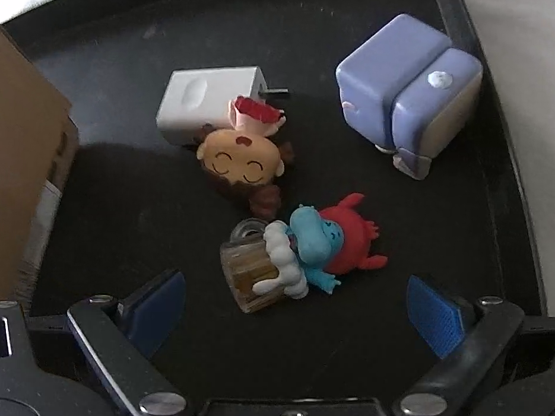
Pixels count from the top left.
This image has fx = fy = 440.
1. If the hand sits mid-frame, which side of it, left or right, has more room to spare because of the lavender block-shaped toy?
left
2. If the white charger and the lavender block-shaped toy swapped places, which way would the white charger have to move across the image, right or left?
right
